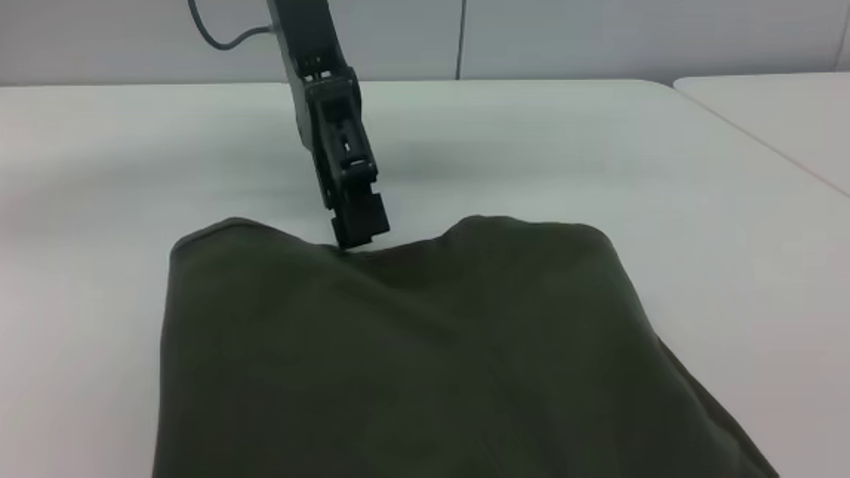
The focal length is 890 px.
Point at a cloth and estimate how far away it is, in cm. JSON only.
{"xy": [492, 351], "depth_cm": 39.9}
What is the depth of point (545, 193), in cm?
58.5
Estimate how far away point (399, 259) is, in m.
0.475
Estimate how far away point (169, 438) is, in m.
0.338
